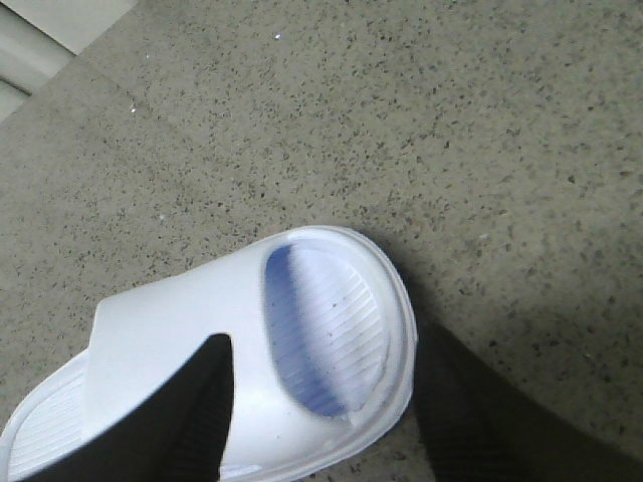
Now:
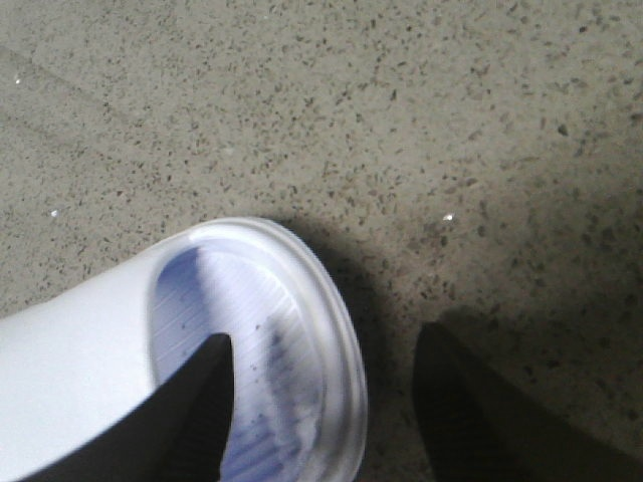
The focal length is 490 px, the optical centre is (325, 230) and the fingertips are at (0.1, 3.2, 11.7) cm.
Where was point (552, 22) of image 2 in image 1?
[568, 101]
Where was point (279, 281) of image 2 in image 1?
[356, 270]
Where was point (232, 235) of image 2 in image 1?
[322, 236]
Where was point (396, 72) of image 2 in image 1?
[450, 128]
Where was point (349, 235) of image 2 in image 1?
[406, 245]
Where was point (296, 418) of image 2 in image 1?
[363, 367]
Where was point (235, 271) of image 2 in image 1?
[320, 263]
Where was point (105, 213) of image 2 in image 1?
[207, 219]
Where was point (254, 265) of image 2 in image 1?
[336, 259]
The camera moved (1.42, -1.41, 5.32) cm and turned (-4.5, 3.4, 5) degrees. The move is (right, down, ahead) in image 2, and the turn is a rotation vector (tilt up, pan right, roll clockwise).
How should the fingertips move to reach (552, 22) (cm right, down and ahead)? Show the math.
Match in image 1: (568, 101)
Lens distortion: small
With the camera's turn undone = (568, 101) rotated by (4.5, -3.4, -5) degrees = (525, 43)
Parallax in x = 525 - 552 = -27 px
Pixels from centre = 525 - 325 = 200 px
Depth = (focal length * move right - pixels from centre * move ahead) / parallax = (490 * 1.42 - 200 * 5.32) / (-27) = (695.8 - 1064) / (-27) = -368.2 / (-27) = 13.6 cm
Right of the camera = (x - centre x) * depth / focal length = (552 - 325) * 13.6 / 490 = 6.3 cm
Down from the camera = (y - centre y) * depth / focal length = (22 - 230) * 13.6 / 490 = -5.8 cm
Offset = (right, down, depth) - fingertips = (6.3, -5.8, 13.6) - (0.1, 3.2, 11.7) = (6.2, -9.0, 1.9) cm
Is that point where the fingertips would close? no
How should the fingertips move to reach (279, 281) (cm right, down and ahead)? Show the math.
Match in image 1: (356, 270)
Lens distortion: small
With the camera's turn undone = (356, 270) rotated by (4.5, -3.4, -5) degrees = (329, 230)
Parallax in y = 230 - 281 = -51 px
Pixels from centre = 230 - 230 = 0 px
Depth = (focal length * move down - pixels from centre * move ahead) / parallax = (490 * (-1.41) - 0 * 5.32) / (-51) = (-690.9 - 0) / (-51) = -690.9 / (-51) = 13.5 cm
Right of the camera = (x - centre x) * depth / focal length = (279 - 325) * 13.5 / 490 = -1.3 cm
Down from the camera = (y - centre y) * depth / focal length = (281 - 230) * 13.5 / 490 = 1.4 cm
Offset = (right, down, depth) - fingertips = (-1.3, 1.4, 13.5) - (0.1, 3.2, 11.7) = (-1.4, -1.8, 1.8) cm
Is that point where the fingertips would close? no
